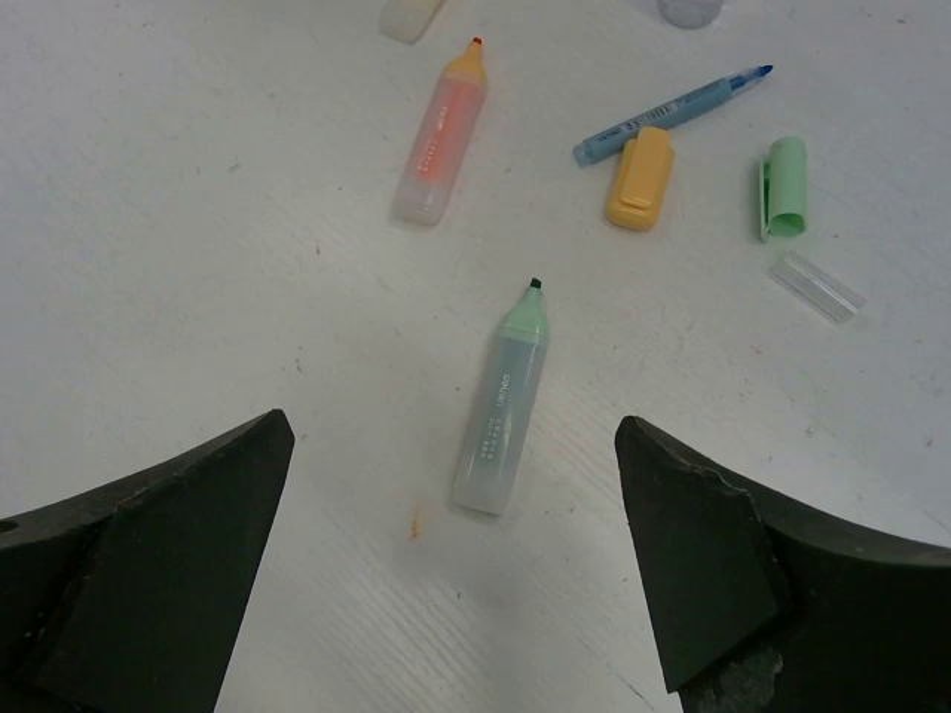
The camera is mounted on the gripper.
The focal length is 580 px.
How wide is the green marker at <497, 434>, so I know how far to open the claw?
1.0 in

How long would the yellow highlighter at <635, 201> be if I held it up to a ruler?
1.9 in

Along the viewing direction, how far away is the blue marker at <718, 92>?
10.9 in

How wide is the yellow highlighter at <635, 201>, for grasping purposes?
0.9 in

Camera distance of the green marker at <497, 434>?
9.5 in

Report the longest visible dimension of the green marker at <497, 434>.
4.1 in

